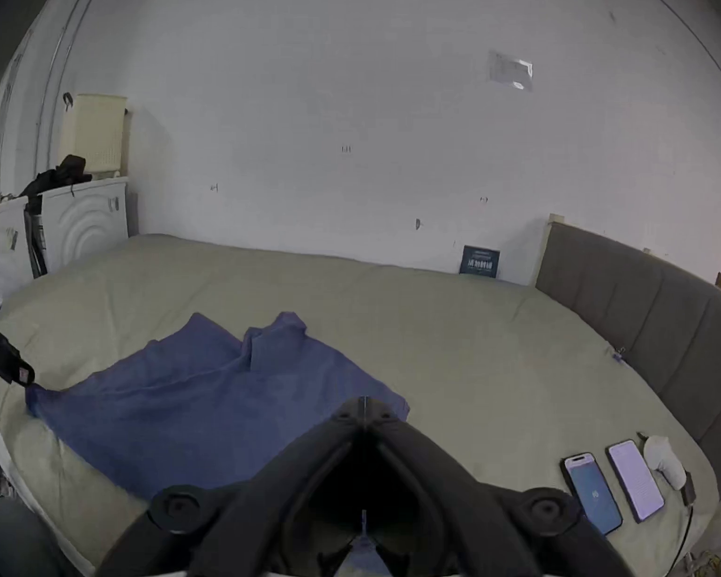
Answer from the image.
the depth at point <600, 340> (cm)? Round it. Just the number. 52
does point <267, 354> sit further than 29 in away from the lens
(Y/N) N
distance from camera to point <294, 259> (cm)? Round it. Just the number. 104
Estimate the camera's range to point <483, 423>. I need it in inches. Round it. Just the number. 14
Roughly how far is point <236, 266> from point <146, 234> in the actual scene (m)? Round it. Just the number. 0.79
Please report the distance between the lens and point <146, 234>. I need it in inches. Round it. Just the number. 44
